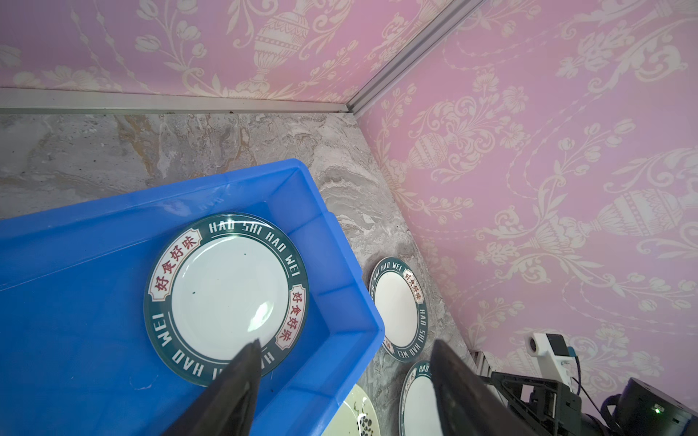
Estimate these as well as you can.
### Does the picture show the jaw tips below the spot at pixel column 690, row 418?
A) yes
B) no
B)

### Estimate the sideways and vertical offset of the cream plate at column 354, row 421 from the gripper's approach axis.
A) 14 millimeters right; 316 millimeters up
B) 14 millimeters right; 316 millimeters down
B)

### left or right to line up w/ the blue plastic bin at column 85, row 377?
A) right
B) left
B)

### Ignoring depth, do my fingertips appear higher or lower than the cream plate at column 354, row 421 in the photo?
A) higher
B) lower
A)

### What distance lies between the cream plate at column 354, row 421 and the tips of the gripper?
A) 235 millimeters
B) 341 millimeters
B)

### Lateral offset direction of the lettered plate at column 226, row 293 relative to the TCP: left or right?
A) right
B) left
B)

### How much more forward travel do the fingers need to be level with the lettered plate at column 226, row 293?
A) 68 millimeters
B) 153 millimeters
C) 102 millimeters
B)

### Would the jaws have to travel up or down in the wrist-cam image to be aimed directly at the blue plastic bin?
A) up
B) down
B)

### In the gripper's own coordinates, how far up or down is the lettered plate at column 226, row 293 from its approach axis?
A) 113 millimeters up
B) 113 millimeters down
B)

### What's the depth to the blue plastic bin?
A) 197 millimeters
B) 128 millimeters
A)

